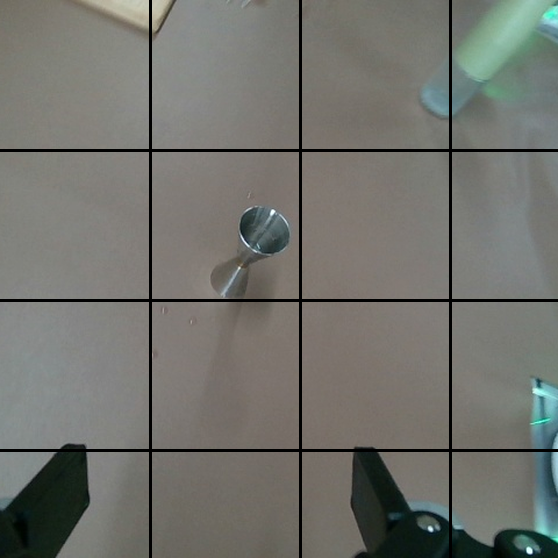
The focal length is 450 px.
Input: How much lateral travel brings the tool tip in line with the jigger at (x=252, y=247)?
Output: 1.2 centimetres right
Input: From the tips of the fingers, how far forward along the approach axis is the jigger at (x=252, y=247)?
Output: 28.8 centimetres
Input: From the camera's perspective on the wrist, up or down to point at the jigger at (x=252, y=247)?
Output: Up
